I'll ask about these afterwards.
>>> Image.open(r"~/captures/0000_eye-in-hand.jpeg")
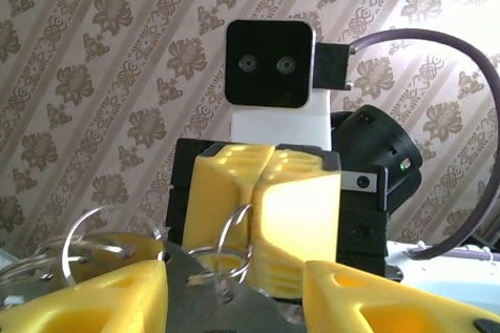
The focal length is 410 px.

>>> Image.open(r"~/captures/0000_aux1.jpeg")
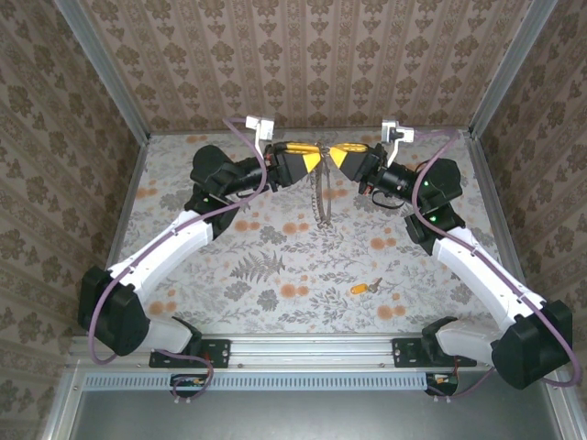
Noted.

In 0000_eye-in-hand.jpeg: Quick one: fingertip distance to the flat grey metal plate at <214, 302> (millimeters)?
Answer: 21 mm
